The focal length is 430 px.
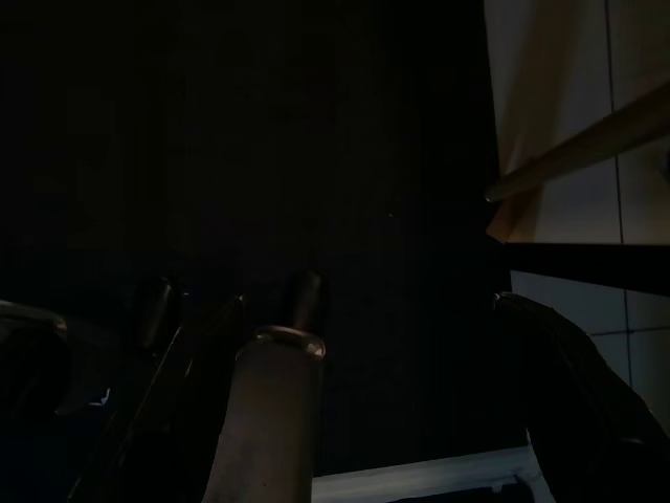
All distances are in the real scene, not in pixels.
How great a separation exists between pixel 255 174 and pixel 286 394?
17.97 inches

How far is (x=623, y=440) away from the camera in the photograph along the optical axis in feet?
0.211

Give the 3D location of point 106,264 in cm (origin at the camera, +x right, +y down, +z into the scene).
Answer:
(-34.6, 2.7, 62.6)

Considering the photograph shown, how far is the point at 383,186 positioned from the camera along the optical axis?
63.2cm

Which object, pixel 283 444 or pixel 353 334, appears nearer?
pixel 283 444

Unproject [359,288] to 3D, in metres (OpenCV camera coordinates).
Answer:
(0.035, 0.063, 0.633)

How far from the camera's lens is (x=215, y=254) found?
629 mm

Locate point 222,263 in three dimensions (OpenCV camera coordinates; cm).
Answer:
(-17.1, 2.5, 62.9)

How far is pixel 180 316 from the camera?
24.06 inches

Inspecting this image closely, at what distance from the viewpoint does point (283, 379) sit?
23.9 cm

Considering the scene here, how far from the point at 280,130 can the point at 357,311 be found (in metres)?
0.297

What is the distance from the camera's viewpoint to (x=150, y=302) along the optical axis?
57.9cm

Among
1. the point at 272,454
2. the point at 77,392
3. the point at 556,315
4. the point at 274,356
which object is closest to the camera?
the point at 556,315

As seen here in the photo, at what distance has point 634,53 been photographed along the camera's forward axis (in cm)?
70.3

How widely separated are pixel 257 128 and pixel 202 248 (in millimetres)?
199

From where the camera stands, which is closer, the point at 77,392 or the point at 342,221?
the point at 77,392

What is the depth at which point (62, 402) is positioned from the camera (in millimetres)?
371

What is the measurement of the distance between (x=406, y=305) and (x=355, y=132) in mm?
272

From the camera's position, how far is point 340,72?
2.091 ft

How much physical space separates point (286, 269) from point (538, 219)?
40.4 centimetres

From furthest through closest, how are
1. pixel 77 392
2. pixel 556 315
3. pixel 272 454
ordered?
pixel 77 392, pixel 272 454, pixel 556 315

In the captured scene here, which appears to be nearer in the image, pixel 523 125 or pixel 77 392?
pixel 77 392

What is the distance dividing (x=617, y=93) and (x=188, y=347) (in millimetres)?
827
